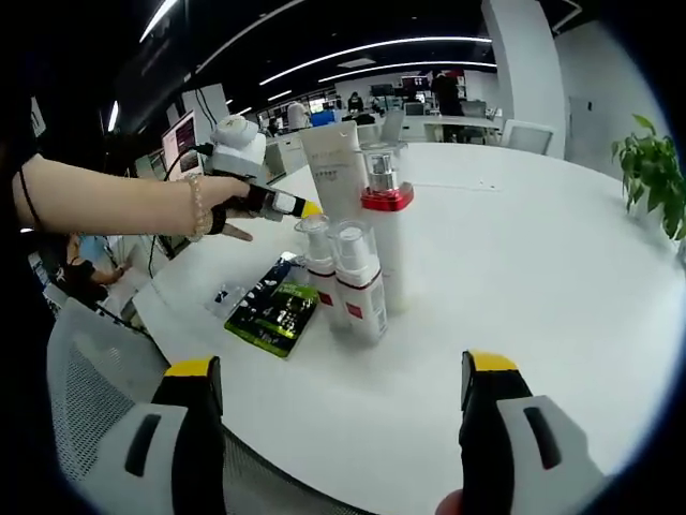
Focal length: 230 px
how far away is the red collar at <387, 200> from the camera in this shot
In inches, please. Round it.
7 inches.
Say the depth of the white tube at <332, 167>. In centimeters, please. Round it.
19 centimeters.
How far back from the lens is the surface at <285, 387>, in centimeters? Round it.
19 centimeters.
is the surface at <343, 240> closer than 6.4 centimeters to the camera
No.
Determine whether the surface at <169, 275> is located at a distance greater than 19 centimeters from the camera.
Yes.
